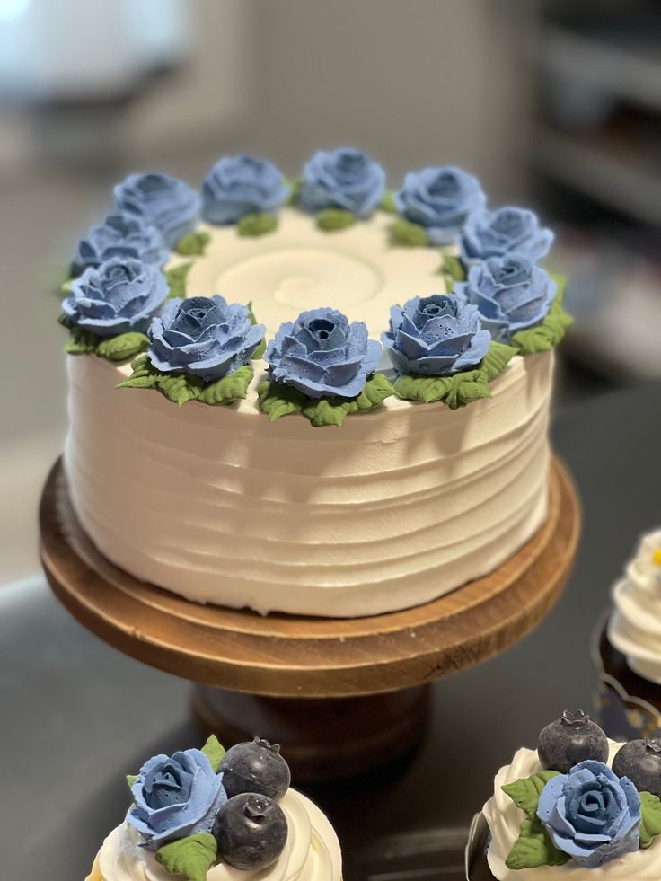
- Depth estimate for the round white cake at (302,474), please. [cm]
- About 56.4 cm from the camera.
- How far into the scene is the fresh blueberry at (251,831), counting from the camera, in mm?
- I'd say 501 mm.
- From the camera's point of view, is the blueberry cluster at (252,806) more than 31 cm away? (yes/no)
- yes
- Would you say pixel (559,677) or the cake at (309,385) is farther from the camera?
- Looks like pixel (559,677).
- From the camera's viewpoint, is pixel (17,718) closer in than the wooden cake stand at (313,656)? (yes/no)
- no
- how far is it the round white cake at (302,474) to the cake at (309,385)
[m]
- 0.034 m or so.
